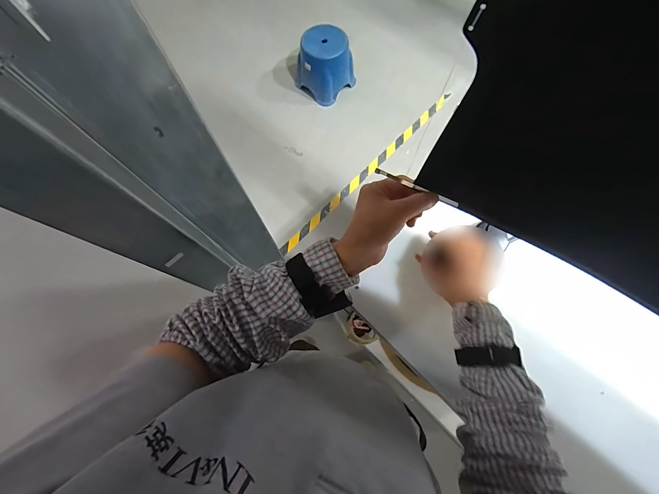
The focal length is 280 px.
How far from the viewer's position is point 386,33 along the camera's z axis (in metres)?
1.533

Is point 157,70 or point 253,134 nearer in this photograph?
point 157,70

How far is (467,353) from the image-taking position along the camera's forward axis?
1.211 feet

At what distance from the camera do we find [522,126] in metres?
0.575

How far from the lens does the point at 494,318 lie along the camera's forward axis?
355mm

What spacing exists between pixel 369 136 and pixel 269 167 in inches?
22.76

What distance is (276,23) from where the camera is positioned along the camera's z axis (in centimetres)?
212.3

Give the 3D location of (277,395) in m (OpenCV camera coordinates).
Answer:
(-0.045, 0.127, 0.243)

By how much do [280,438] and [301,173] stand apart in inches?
57.02

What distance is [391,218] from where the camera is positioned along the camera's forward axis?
0.935 ft

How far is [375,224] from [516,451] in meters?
0.271

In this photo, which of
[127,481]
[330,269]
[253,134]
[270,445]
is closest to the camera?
[127,481]

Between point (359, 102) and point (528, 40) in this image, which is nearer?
point (528, 40)

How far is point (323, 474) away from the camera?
198 millimetres

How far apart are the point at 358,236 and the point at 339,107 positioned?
153.5 centimetres

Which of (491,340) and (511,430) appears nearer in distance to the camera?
(511,430)

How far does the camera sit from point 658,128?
16.11 inches

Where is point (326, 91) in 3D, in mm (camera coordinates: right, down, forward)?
(-17, -855, 1560)

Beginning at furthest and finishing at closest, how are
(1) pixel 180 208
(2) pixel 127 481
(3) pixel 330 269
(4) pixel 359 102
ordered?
1. (4) pixel 359 102
2. (1) pixel 180 208
3. (3) pixel 330 269
4. (2) pixel 127 481

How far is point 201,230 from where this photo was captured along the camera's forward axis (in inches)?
21.23

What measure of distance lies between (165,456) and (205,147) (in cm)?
38.7

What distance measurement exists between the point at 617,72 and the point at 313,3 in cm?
240.0

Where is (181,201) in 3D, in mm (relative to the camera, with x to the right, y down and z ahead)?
(-247, -75, 471)
